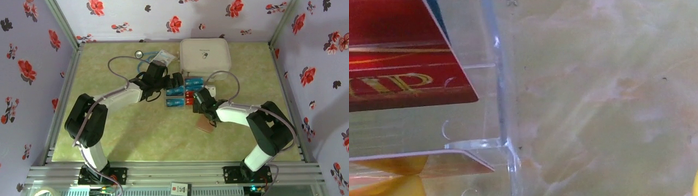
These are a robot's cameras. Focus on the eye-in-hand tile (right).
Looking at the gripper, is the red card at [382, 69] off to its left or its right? left
